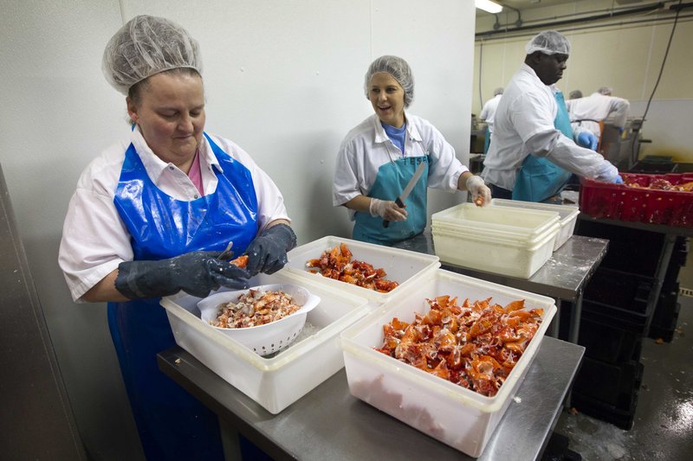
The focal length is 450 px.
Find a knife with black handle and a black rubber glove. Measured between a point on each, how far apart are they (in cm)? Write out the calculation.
Knife with black handle: pixel (407, 189), depth ≈ 200.9 cm
Black rubber glove: pixel (179, 276), depth ≈ 117.0 cm
Offset across the image ≈ 76.5 cm
Depth offset = 200.9 - 117.0 = 83.9 cm
Distance = √(offset across the image² + depth offset²) = √(76.5² + 83.9²) = 113.5 cm
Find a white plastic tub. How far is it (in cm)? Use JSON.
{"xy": [424, 387], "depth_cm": 90.7}
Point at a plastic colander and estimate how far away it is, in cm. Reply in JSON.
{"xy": [266, 331], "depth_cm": 110.4}
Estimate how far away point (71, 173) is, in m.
1.479
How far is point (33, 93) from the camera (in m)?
1.364
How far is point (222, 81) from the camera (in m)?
1.777
